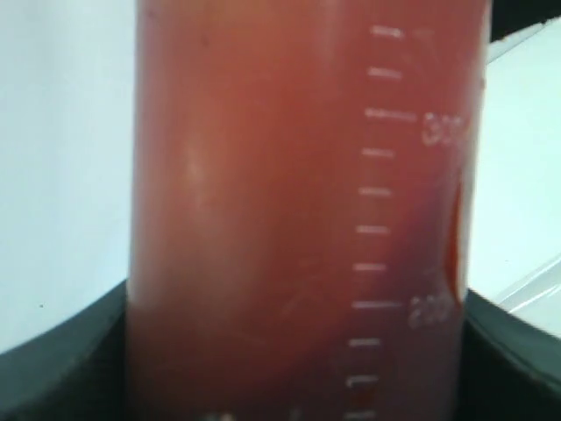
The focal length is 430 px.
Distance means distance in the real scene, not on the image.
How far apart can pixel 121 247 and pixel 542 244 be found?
41.4 cm

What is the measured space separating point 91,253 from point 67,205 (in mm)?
65

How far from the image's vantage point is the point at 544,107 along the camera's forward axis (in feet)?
1.564

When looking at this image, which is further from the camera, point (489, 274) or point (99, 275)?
point (99, 275)

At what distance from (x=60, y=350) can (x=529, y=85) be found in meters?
0.569

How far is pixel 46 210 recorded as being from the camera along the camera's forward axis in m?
0.429

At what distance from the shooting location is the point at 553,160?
422mm

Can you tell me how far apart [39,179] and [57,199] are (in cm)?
2.7

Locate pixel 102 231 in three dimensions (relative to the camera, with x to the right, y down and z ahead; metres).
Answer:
(-0.188, 0.044, 0.464)

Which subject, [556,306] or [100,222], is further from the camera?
[100,222]

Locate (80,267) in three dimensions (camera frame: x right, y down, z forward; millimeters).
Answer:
(-217, 83, 476)

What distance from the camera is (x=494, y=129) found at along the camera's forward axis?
0.490 m

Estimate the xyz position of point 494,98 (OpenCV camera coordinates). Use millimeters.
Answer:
(260, -111, 525)

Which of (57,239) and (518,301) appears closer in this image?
(518,301)

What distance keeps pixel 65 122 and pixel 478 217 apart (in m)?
0.393

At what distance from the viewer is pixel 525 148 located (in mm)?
450

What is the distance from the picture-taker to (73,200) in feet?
1.421

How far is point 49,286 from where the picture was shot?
475 millimetres

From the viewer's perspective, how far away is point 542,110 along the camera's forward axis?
0.475m

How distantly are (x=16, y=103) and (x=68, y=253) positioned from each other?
17.1cm

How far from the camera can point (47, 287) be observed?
0.475 meters
